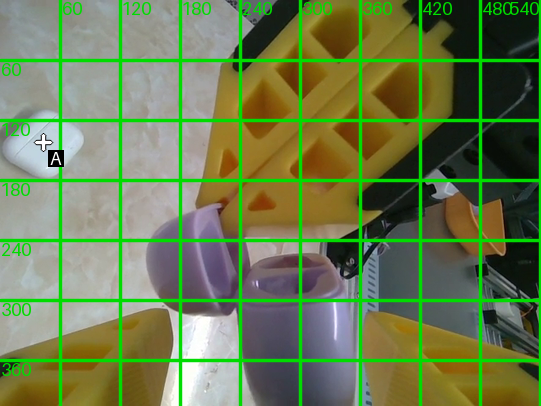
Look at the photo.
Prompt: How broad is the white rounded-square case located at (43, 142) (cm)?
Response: 5.8

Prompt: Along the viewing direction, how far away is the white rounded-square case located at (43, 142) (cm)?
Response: 27.7

